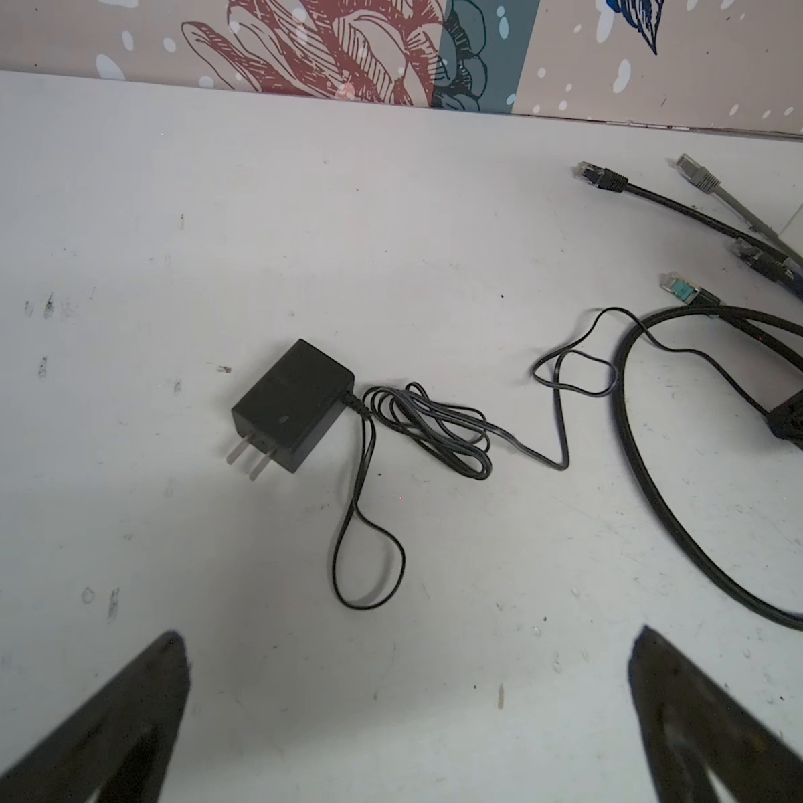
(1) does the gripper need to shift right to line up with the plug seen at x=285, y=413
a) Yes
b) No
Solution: b
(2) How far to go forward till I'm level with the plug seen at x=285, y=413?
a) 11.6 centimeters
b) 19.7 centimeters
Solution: a
